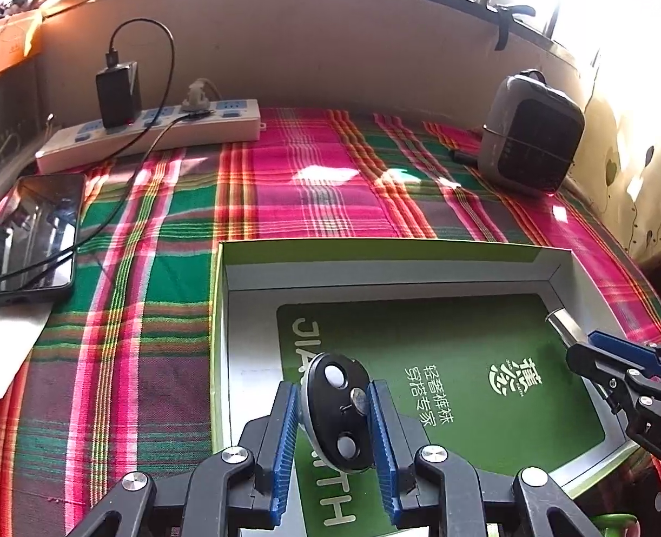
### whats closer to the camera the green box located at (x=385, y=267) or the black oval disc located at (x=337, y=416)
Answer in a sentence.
The black oval disc is in front.

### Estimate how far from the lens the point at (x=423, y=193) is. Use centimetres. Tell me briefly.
Maybe 28.5 cm.

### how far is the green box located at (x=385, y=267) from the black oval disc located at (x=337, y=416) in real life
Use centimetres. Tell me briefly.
9.4 cm

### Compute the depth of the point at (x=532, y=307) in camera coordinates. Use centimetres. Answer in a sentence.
It's 20.1 cm away.

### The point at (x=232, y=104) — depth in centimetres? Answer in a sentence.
The camera is 33.0 cm from the point at (x=232, y=104).

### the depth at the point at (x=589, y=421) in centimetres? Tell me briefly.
Estimated at 14.2 cm.

